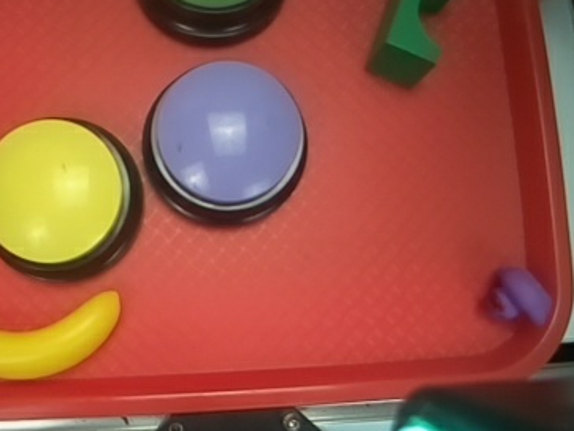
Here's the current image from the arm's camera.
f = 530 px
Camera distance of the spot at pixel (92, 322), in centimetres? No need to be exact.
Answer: I'd say 25 cm.
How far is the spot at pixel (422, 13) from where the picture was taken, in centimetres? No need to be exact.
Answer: About 32 cm from the camera.
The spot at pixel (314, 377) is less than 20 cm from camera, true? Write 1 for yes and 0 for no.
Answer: 0
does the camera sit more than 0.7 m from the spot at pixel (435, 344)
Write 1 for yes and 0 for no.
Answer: 0
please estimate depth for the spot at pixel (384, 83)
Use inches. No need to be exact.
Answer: Roughly 12 in.
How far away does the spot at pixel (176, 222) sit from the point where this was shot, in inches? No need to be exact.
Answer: 11 in, roughly.
